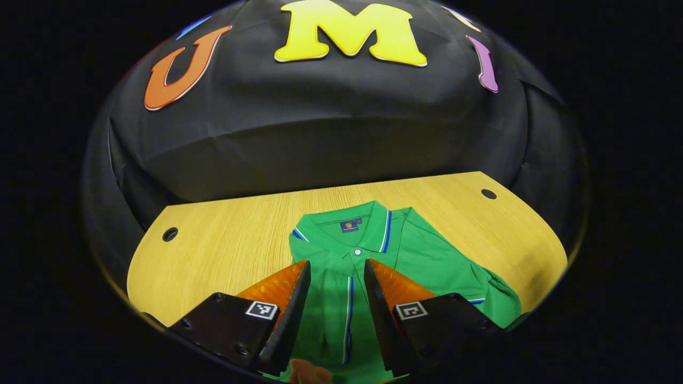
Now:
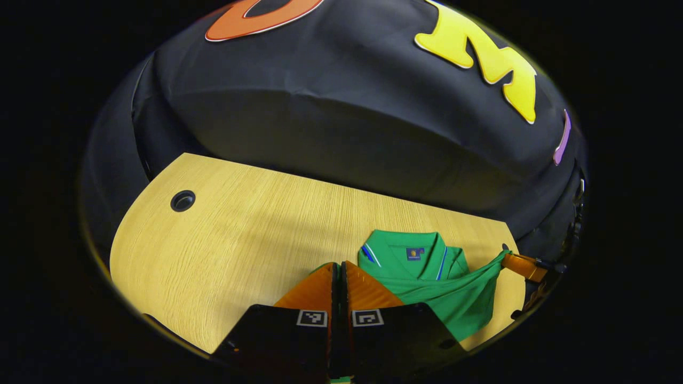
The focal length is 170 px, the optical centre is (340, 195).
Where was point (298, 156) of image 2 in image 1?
[239, 181]
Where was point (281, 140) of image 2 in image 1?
[223, 173]
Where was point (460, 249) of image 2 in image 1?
[409, 209]
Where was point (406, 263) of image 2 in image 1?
[340, 236]
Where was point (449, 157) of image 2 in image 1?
[350, 132]
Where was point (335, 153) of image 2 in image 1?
[261, 168]
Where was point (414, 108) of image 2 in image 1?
[293, 109]
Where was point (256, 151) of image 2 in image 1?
[212, 187]
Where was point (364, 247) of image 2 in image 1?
[294, 231]
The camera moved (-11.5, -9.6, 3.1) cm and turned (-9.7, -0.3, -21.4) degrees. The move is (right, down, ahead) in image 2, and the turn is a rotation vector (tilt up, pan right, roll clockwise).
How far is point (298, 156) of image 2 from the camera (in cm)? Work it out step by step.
In image 1: (239, 181)
Lens distortion: too large to triangulate
Estimated depth ≈ 29.9 cm
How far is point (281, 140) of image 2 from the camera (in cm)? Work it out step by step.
In image 1: (223, 173)
Lens distortion: too large to triangulate
Estimated depth ≈ 27.4 cm
